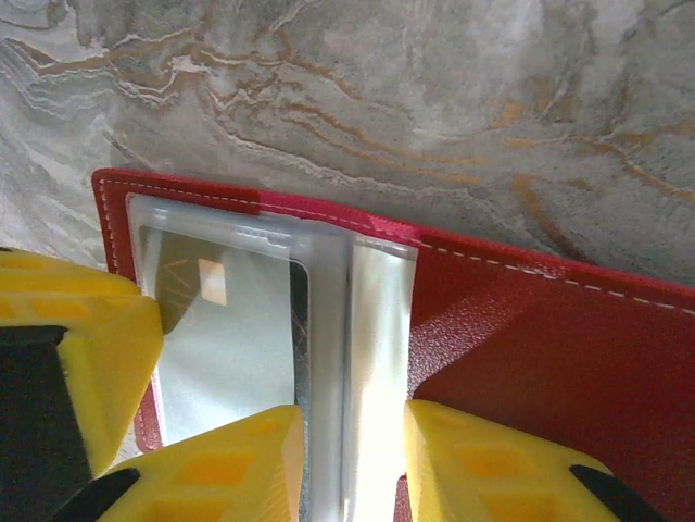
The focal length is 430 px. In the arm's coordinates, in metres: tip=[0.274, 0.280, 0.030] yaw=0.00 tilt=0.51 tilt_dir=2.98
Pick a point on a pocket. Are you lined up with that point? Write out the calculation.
Pocket: pixel (375, 326)
Going straight down, the gripper lands at: (369, 401)
Error right in the picture ≈ 0.001 m
Error up in the picture ≈ 0.020 m
Picture right, in the arm's axes = (cos(yaw), sin(yaw)) = (cos(0.00), sin(0.00)) = (1.000, 0.000)
Picture up, in the arm's axes = (-sin(yaw), cos(yaw)) = (0.000, 1.000)
Move = error right × picture right + error up × picture up = 0.001 × (1.000, 0.000) + 0.020 × (0.000, 1.000) = (0.001, 0.020) m
New position = tip + move = (0.274, 0.280) + (0.001, 0.020) = (0.275, 0.300) m
Distance to move = √(0.001² + 0.020²) = 0.02002 m
Lined up (within 0.02 m)? 0.02002 ≥ 0.02, so no
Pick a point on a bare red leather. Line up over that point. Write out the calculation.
Bare red leather: pixel (543, 337)
Going straight down, the gripper lands at: (369, 401)
Error right in the picture ≈ 0.035 m
Error up in the picture ≈ 0.027 m
Picture right, in the arm's axes = (cos(yaw), sin(yaw)) = (cos(0.00), sin(0.00)) = (1.000, 0.000)
Picture up, in the arm's axes = (-sin(yaw), cos(yaw)) = (0.000, 1.000)
Move = error right × picture right + error up × picture up = 0.035 × (1.000, 0.000) + 0.027 × (0.000, 1.000) = (0.035, 0.027) m
New position = tip + move = (0.274, 0.280) + (0.035, 0.027) = (0.309, 0.307) m
Distance to move = √(0.035² + 0.027²) = 0.044 m
Already lined up (within 0.02 m)? 0.044 ≥ 0.02, so no
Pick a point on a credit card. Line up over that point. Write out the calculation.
Credit card: pixel (234, 348)
Going straight down, the gripper lands at: (369, 401)
Error right in the picture ≈ -0.034 m
Error up in the picture ≈ 0.009 m
Picture right, in the arm's axes = (cos(yaw), sin(yaw)) = (cos(0.00), sin(0.00)) = (1.000, 0.000)
Picture up, in the arm's axes = (-sin(yaw), cos(yaw)) = (0.000, 1.000)
Move = error right × picture right + error up × picture up = -0.034 × (1.000, 0.000) + 0.009 × (0.000, 1.000) = (-0.034, 0.009) m
New position = tip + move = (0.274, 0.280) + (-0.034, 0.009) = (0.240, 0.289) m
Distance to move = √((-0.034)² + 0.009²) = 0.035 m
Already lined up (within 0.02 m)? 0.035 ≥ 0.02, so no
